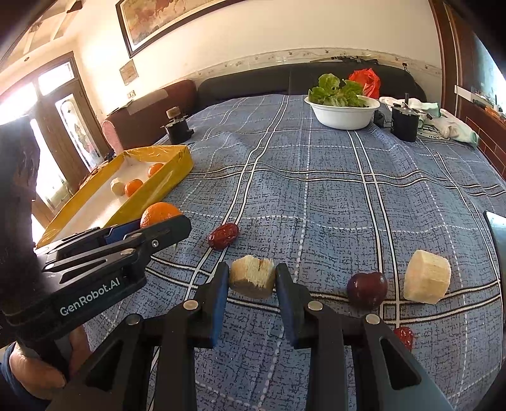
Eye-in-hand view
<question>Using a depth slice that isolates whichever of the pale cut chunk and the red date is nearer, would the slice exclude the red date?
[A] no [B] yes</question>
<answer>[B]</answer>
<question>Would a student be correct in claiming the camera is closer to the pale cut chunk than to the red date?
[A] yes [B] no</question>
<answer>[A]</answer>
